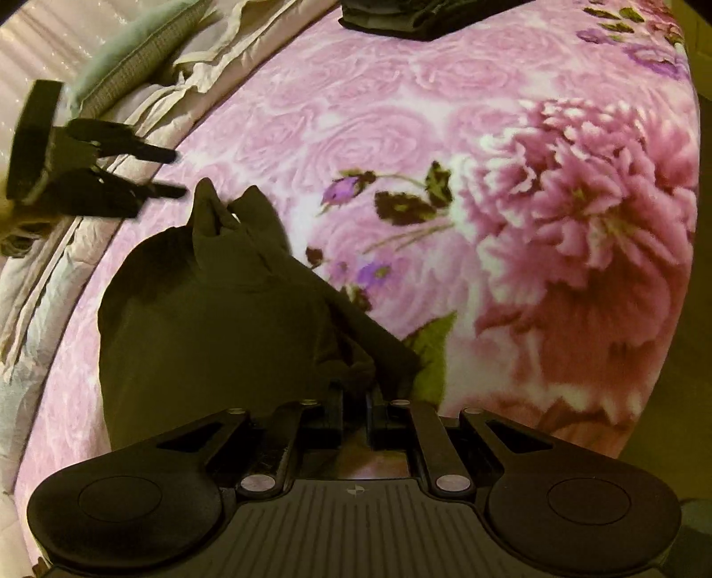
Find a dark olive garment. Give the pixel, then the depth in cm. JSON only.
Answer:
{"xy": [213, 320], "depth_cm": 20.5}

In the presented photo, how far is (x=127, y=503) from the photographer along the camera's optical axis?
0.043m

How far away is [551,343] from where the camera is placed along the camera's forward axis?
166 mm

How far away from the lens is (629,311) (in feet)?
0.492

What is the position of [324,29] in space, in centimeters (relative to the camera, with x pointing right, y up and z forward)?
(-6.8, 54.5, 47.7)

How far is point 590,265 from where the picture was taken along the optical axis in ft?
0.556

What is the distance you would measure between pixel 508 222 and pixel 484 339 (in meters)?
0.083

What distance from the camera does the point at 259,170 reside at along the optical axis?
342 mm

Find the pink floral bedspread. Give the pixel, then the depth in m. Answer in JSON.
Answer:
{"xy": [511, 222], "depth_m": 0.202}

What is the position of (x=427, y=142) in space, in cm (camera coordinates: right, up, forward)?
(5.9, 14.4, 25.8)

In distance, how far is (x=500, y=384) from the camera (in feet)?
0.563

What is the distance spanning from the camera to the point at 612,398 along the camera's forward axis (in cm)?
14.0

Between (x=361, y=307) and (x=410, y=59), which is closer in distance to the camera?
(x=361, y=307)

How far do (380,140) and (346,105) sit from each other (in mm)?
96

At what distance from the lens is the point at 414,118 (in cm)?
27.7

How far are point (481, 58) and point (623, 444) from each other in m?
0.391

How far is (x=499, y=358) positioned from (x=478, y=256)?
0.067 metres

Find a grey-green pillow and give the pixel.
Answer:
[133,48]

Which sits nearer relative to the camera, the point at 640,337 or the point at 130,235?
the point at 640,337

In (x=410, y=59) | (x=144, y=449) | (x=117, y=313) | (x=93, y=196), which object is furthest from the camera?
(x=410, y=59)
